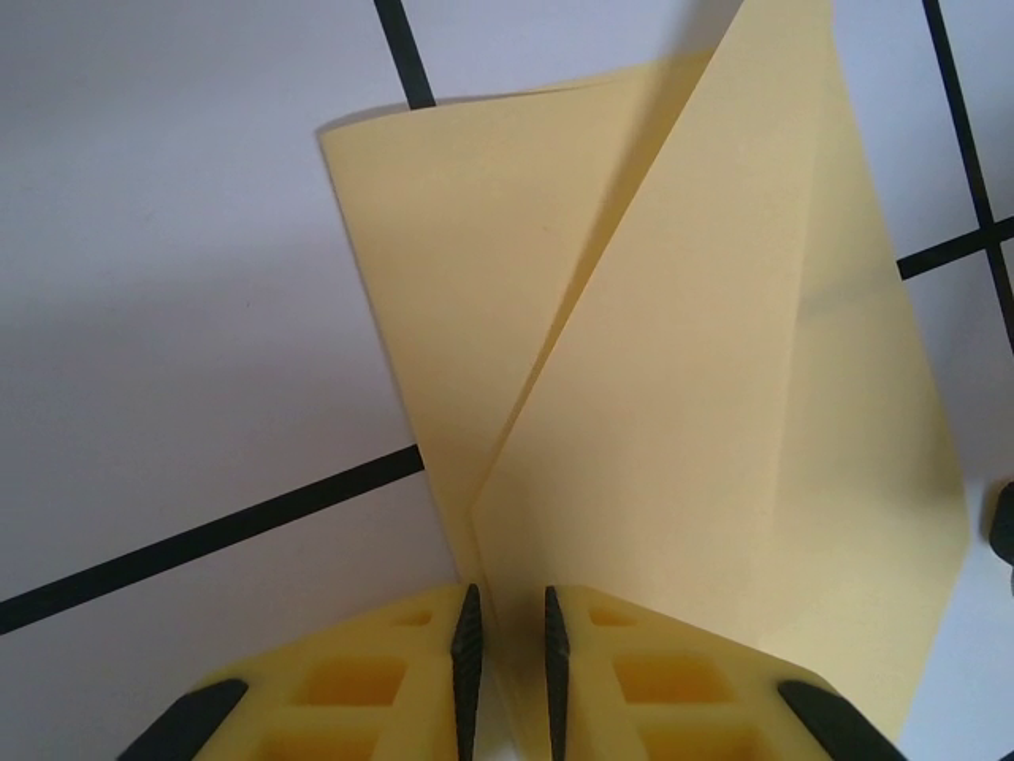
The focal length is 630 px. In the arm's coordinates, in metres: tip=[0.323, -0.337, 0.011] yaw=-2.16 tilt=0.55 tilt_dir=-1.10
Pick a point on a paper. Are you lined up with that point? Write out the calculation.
Paper: pixel (699, 435)
Going straight down, the gripper lands at: (510, 609)
Error right in the image ≈ 0.032 m
Error up in the image ≈ 0.026 m
Image right, in the arm's axes = (cos(yaw), sin(yaw)) = (cos(-2.16), sin(-2.16)) = (-0.556, -0.831)
Image up, in the arm's axes = (-sin(yaw), cos(yaw)) = (0.831, -0.556)
Move = error right * image right + error up * image up = 0.032 * (-0.556, -0.831) + 0.026 * (0.831, -0.556) = (0.004, -0.041) m
Goal = tip + move = (0.323, -0.337) + (0.004, -0.041) = (0.327, -0.378) m
Length of the move = sqrt(0.004^2 + (-0.041)^2) = 0.041 m
Lined up (within 0.02 m)? 0.041 >= 0.02, so no
